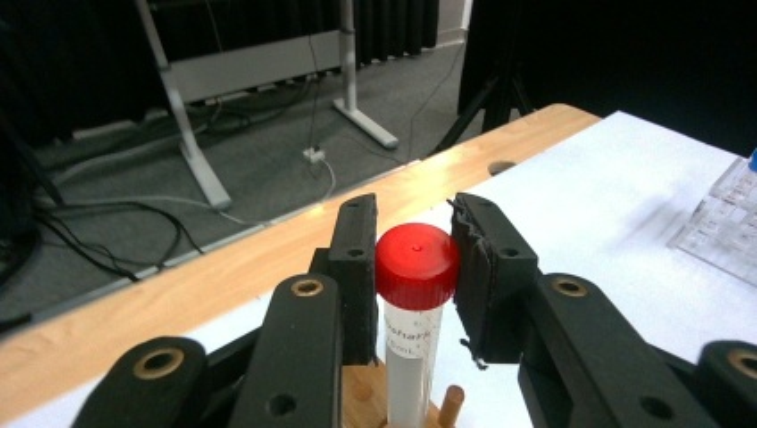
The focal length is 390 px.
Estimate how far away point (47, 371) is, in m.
0.297
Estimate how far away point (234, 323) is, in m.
0.310
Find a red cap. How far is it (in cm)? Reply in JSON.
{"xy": [416, 248], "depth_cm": 9.4}
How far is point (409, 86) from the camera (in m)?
2.204
